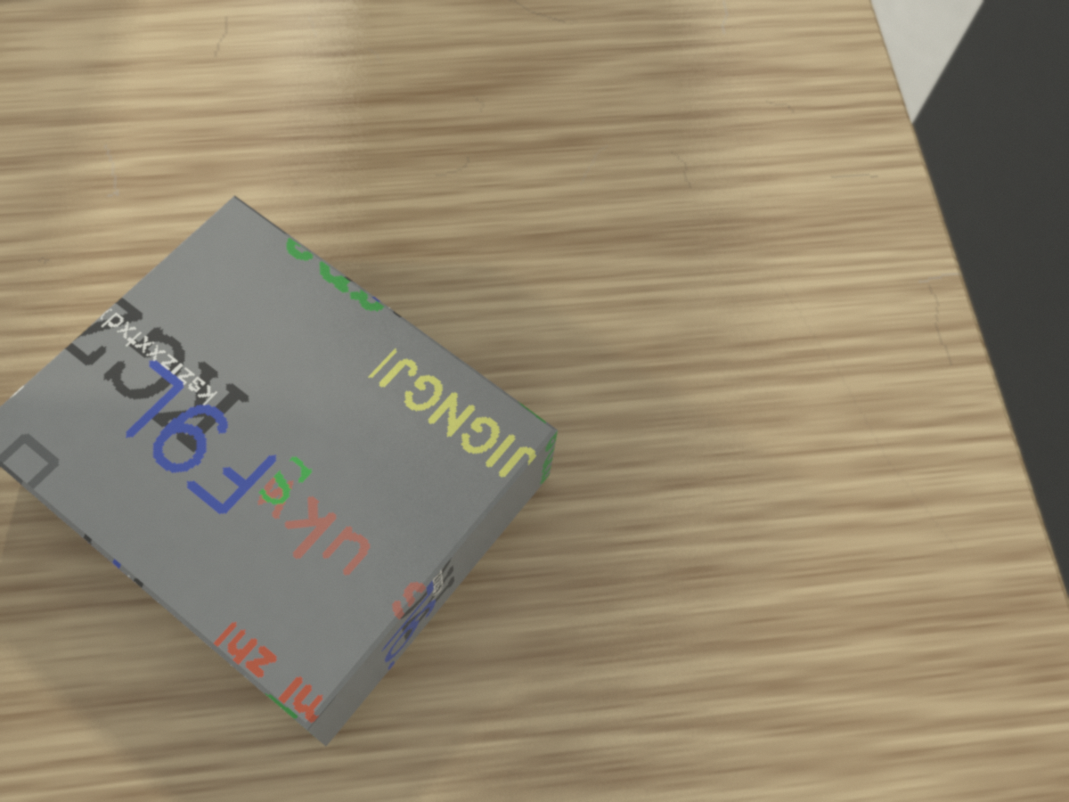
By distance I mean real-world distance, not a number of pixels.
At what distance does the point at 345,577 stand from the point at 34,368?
0.10 meters

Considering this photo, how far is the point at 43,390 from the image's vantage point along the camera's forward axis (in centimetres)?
20.7

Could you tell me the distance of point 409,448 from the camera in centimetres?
20.6

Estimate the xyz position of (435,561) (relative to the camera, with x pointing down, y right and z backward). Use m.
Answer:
(0.030, -0.018, -0.197)

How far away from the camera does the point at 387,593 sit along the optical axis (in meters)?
0.19

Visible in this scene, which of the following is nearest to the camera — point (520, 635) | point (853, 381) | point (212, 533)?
point (212, 533)

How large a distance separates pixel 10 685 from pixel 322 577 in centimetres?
7.1

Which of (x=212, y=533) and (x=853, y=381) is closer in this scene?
(x=212, y=533)

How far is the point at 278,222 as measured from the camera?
25.7cm

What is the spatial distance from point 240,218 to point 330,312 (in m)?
0.03

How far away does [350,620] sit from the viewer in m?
0.19

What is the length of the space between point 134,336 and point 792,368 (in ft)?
0.48

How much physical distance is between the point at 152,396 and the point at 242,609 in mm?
47

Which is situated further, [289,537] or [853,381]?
[853,381]

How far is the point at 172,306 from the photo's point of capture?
216 millimetres

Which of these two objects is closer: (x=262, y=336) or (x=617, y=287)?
(x=262, y=336)

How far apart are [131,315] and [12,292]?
51 millimetres

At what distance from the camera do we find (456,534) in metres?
0.20

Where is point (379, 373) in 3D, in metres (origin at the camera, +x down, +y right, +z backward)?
(-0.005, -0.031, -0.212)

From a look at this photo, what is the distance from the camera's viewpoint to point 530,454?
8.13 inches

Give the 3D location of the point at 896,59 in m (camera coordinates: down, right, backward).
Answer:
(-0.462, 0.490, -1.430)

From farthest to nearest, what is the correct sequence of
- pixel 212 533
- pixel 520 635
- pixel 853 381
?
1. pixel 853 381
2. pixel 520 635
3. pixel 212 533

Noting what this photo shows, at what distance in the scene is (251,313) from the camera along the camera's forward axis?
21.6 centimetres
